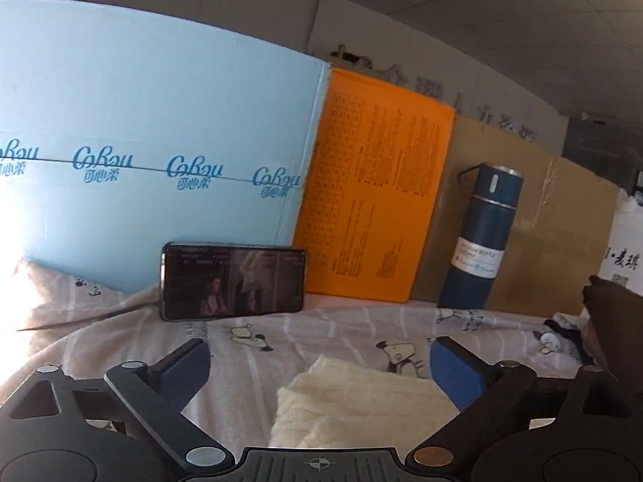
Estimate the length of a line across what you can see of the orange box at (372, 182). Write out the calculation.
Physical span ≈ 28.4 cm
Edges: (346, 295), (395, 85)
Apparent span = √((395 − 346)² + (295 − 85)²) = 216 px
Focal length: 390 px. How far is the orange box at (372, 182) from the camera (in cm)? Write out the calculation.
Depth = focal length × physical span / apparent span = 390 × 28.4 / 216 = 51.3 cm
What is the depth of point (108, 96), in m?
0.273
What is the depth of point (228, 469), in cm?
5.7
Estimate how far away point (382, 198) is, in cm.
49.3
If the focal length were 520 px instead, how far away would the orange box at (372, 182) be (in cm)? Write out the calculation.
Depth = focal length × physical span / apparent span = 520 × 28.4 / 216 = 68.4 cm
